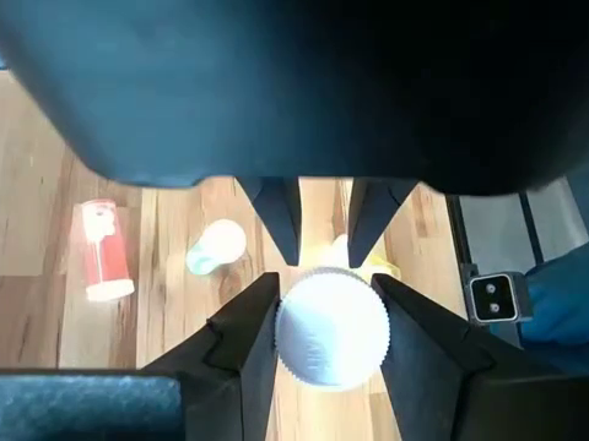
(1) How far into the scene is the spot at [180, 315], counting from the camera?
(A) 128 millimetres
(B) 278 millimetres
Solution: B
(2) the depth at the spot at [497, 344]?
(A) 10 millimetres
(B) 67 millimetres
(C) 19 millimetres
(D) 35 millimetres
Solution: B
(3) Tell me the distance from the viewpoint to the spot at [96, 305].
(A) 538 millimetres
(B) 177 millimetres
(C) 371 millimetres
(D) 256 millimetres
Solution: D
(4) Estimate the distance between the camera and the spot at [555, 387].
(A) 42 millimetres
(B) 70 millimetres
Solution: A
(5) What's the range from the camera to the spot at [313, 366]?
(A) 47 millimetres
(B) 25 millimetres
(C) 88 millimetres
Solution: C
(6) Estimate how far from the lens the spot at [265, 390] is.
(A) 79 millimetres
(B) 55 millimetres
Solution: A
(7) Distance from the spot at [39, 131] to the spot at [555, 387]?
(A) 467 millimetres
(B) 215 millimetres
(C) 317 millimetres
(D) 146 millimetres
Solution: C
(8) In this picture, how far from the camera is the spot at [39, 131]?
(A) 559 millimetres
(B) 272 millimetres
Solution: B
